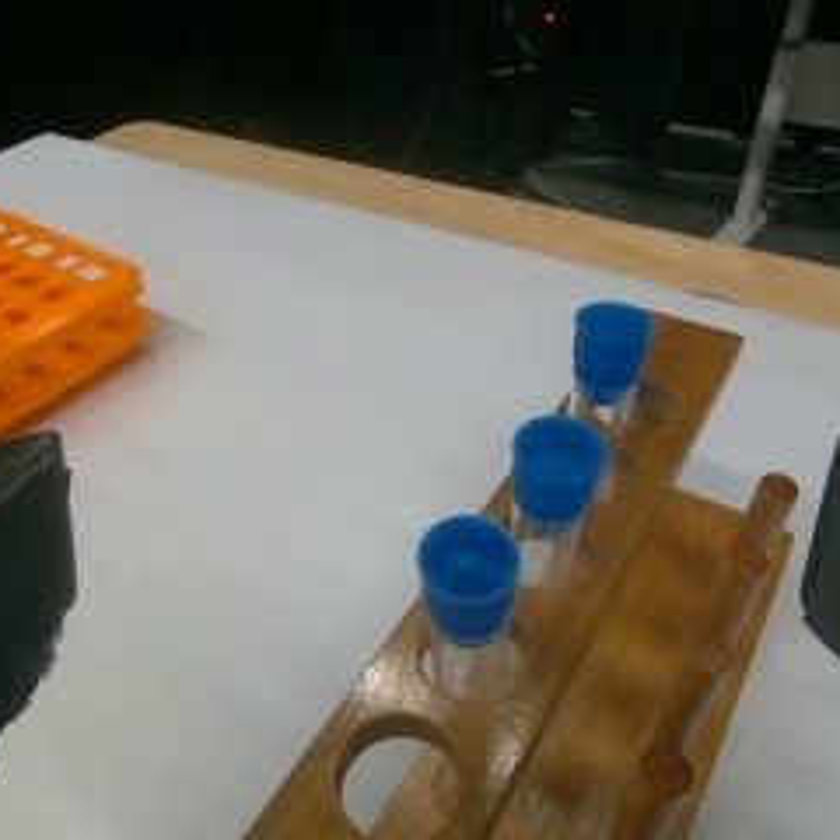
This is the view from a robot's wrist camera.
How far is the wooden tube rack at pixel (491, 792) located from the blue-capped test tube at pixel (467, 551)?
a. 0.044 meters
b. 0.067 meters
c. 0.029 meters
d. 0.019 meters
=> a. 0.044 meters
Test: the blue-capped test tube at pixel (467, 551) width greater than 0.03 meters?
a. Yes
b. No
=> b. No
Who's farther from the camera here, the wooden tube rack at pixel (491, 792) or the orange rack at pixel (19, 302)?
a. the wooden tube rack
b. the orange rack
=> b. the orange rack
